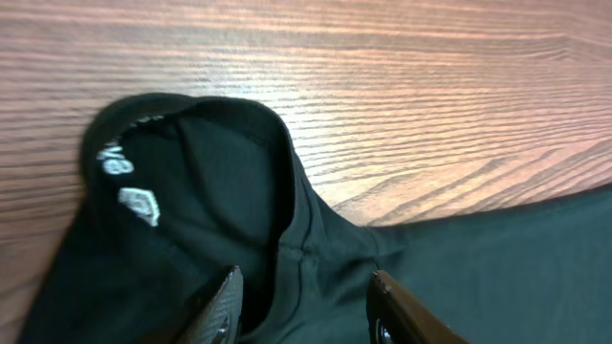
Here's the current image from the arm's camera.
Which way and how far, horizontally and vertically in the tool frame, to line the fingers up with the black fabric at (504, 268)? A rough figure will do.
15 centimetres to the right, 10 centimetres down.
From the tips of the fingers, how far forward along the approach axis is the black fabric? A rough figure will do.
11 centimetres.
